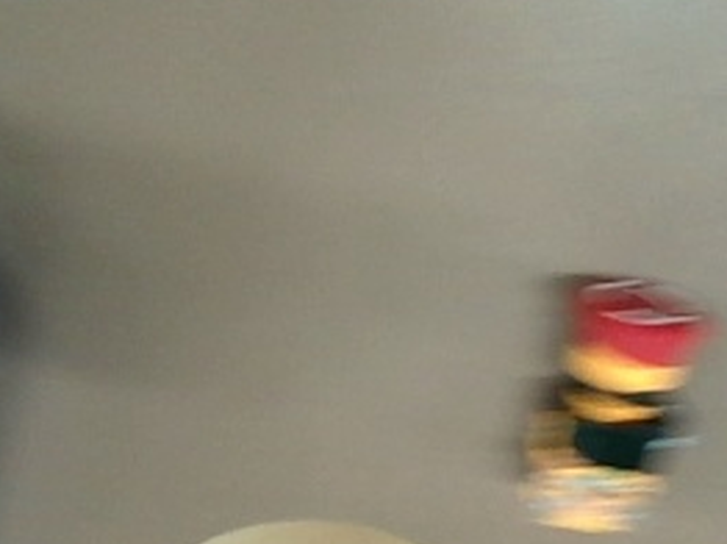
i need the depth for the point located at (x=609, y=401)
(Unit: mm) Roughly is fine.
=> 329
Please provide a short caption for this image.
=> Blurred red-topped object against a grey surface
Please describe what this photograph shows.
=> The photograph is a blurred view of a plain grey surface with a red-topped, yellow and dark object at the lower right and part of a pale, rounded object at the bottom edge.
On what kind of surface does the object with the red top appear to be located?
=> A plain grey surface
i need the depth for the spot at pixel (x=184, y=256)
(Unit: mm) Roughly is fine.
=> 344
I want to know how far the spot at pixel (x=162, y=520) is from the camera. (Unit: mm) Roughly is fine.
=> 375
